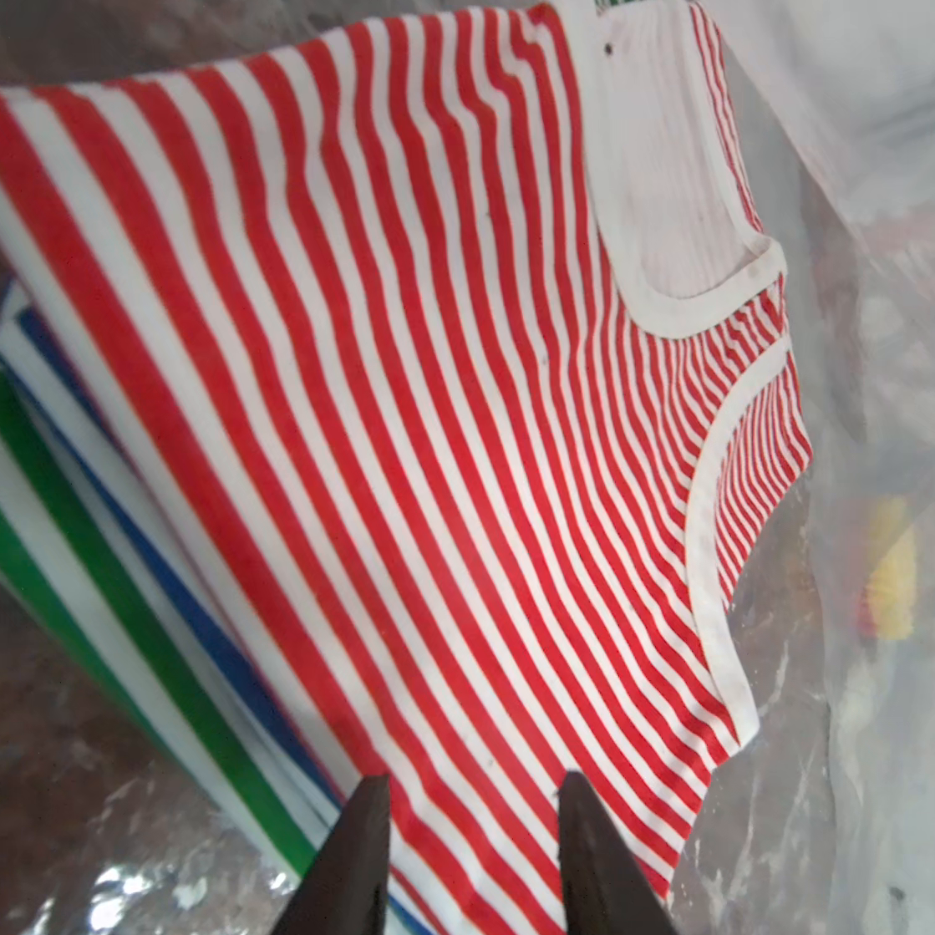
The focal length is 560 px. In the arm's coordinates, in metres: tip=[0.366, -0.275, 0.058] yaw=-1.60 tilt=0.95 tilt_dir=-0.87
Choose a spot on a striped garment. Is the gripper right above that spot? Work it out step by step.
Striped garment: pixel (394, 261)
Spot straight below the gripper: (338, 743)
Error right in the image ≈ 0.003 m
Error up in the image ≈ 0.099 m
Image right, in the arm's axes = (cos(yaw), sin(yaw)) = (cos(-1.60), sin(-1.60)) = (-0.029, -1.000)
Image up, in the arm's axes = (-sin(yaw), cos(yaw)) = (1.000, -0.029)
Move = error right × image right + error up × image up = 0.003 × (-0.029, -1.000) + 0.099 × (1.000, -0.029) = (0.099, -0.006) m
New position = tip + move = (0.366, -0.275) + (0.099, -0.006) = (0.465, -0.281) m
Distance to move = √(0.099² + (-0.006)²) = 0.099 m
Lined up (within 0.02 m)? 0.099 ≥ 0.02, so no
